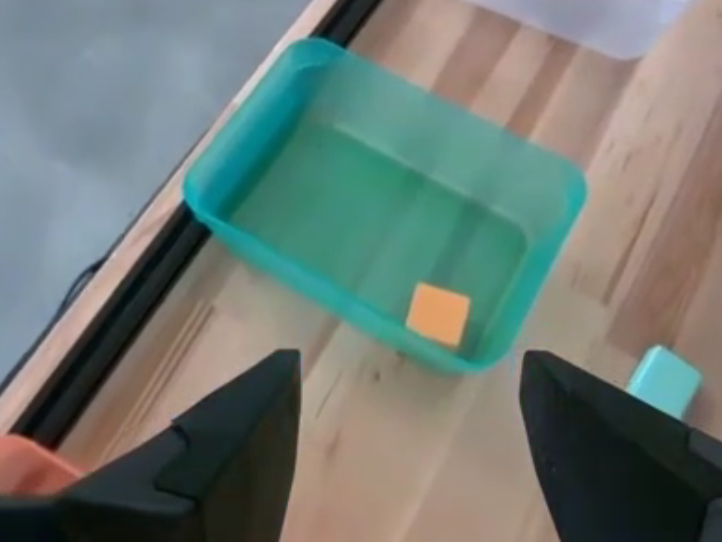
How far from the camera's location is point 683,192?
1.275 feet

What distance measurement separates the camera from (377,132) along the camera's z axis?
0.388 m

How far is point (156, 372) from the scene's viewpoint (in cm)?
33.8

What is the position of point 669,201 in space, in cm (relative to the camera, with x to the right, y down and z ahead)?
(20.0, -4.5, 38.6)

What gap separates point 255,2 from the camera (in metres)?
1.650

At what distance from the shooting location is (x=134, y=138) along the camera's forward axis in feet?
4.883

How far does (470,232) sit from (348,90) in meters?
0.116

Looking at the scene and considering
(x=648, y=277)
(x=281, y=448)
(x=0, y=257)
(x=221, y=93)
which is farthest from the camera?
(x=221, y=93)

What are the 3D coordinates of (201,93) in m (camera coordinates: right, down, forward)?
(-0.407, -0.452, 1.538)

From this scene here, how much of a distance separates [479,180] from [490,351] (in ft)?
0.366

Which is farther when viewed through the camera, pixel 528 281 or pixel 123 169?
pixel 123 169

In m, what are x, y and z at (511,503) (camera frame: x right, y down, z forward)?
(0.080, 0.124, 0.318)

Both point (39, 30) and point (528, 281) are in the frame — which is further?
point (39, 30)

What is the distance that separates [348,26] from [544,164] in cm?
17.8

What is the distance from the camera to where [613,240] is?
37.5 cm

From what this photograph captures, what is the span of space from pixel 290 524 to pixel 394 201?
19.7 centimetres

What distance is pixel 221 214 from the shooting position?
1.181 feet

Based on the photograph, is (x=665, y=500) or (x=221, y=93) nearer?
(x=665, y=500)

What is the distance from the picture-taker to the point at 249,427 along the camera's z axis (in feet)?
0.239

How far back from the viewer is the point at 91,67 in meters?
1.565

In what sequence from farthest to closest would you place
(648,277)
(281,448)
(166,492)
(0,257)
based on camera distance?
1. (0,257)
2. (648,277)
3. (281,448)
4. (166,492)

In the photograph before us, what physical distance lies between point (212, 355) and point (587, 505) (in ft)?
0.936

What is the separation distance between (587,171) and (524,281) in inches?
4.00
